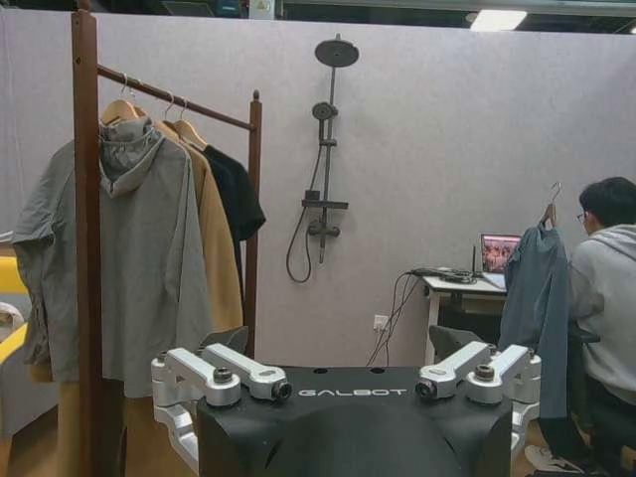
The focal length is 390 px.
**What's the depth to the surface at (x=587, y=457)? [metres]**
1.728 m.

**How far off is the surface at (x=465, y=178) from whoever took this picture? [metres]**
2.427 m.

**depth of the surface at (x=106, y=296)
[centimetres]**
103.0 cm.

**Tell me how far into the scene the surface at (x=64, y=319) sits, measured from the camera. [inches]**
40.3 in.

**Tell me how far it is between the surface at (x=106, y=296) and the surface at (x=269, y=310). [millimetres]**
1578 mm.

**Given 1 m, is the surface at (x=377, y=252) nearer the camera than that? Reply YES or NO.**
NO.

